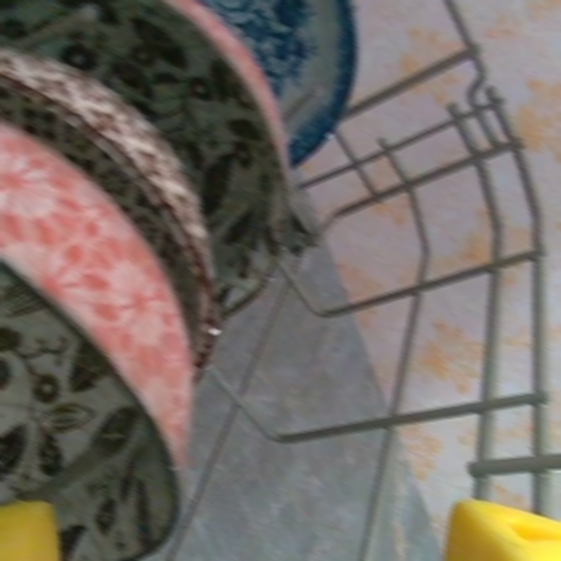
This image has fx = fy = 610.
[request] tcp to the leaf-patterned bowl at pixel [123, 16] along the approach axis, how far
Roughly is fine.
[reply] 9 centimeters forward.
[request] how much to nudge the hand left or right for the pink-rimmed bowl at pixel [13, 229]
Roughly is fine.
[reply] Roughly 3 centimeters left.
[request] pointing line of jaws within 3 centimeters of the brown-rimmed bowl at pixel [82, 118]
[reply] no
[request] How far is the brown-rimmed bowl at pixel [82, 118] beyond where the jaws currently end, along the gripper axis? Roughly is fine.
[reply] Looks like 6 centimeters.
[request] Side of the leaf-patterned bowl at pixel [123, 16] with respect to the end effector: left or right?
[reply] Hmm, left.
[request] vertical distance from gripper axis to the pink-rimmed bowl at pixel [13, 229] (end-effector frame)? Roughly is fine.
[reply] You need 5 centimeters up.
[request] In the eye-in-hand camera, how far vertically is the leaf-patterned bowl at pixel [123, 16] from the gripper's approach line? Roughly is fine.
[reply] Should be 7 centimeters up.
